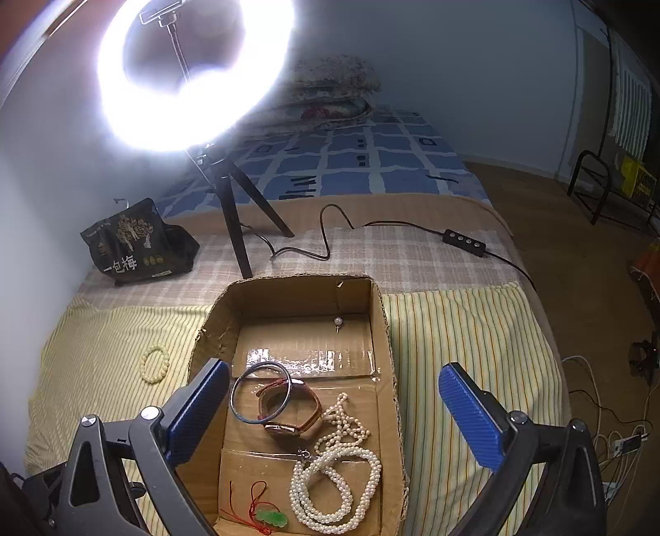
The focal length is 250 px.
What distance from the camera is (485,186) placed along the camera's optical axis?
111.4 cm

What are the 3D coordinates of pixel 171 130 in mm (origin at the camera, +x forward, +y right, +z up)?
(221, -195, 190)

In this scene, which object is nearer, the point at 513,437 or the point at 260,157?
the point at 513,437

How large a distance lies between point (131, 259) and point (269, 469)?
415mm

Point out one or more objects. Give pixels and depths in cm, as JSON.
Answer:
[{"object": "bed", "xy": [453, 264], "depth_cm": 33.0}, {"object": "box", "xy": [382, 331], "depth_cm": 22.3}, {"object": "striped cloth", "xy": [474, 351], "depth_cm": 24.0}]

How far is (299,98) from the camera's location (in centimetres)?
78.3

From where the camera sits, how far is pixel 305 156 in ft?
2.289

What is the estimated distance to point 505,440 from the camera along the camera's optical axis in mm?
54

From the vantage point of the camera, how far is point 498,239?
0.349 m

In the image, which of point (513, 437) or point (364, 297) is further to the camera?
point (364, 297)

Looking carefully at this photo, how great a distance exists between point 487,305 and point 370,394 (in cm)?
18.1

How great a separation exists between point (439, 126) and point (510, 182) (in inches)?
21.52

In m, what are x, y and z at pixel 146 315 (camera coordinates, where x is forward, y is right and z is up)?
(0.333, -0.303, -0.047)

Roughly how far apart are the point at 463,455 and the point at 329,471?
0.409 ft

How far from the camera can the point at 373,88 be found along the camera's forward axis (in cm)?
74.3

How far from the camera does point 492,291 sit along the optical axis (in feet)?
0.931

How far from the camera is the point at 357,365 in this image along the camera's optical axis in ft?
0.811

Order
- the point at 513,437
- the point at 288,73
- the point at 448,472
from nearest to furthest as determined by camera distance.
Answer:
the point at 513,437, the point at 448,472, the point at 288,73
